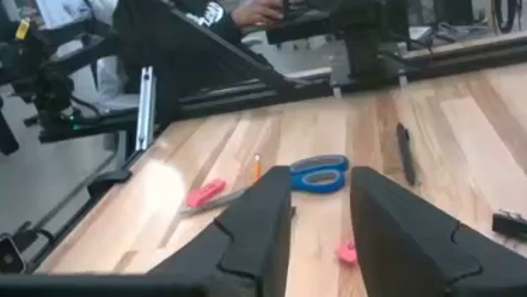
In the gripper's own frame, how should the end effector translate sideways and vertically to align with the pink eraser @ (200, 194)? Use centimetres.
Go 10.1 centimeters to the left and 23.2 centimeters down.

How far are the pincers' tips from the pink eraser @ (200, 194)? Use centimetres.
The gap is 44.3 centimeters.

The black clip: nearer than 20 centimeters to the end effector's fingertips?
no

